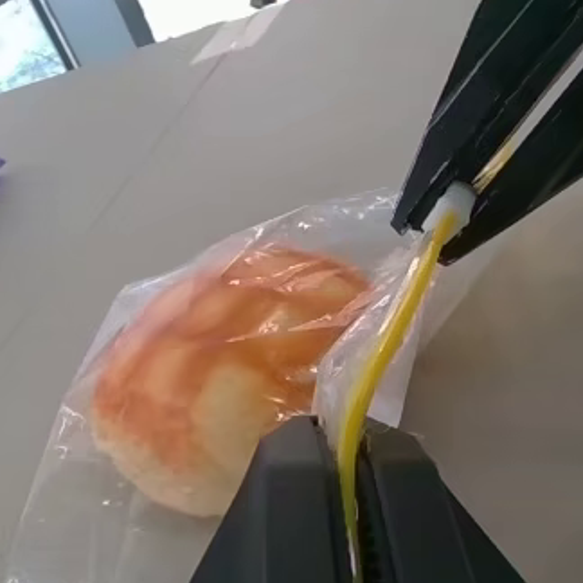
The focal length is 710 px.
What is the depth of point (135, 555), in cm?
19.3
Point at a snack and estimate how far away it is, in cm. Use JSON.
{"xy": [216, 360], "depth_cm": 18.0}
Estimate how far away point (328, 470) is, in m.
0.078
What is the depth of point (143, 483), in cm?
18.6
